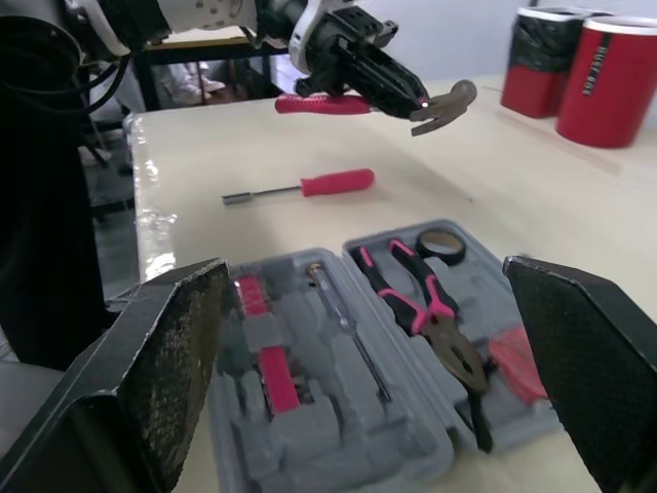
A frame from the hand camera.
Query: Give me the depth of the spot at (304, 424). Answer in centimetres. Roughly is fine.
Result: 22 centimetres
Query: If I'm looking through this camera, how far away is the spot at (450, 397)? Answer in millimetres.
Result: 232 millimetres
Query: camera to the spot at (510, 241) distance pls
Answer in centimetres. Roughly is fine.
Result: 39 centimetres
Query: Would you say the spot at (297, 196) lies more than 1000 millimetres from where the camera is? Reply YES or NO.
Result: NO
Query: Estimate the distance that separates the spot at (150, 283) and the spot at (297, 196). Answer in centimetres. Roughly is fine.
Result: 39 centimetres
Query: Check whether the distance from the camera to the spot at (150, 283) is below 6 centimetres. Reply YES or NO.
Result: NO
